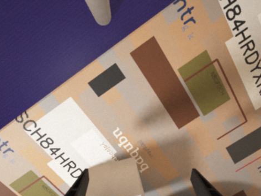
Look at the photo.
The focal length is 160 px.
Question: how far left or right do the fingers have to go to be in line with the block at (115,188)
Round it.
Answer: 1 in left, more or less.

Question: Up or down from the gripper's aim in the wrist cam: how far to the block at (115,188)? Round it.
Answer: Around 1 in down, I think.

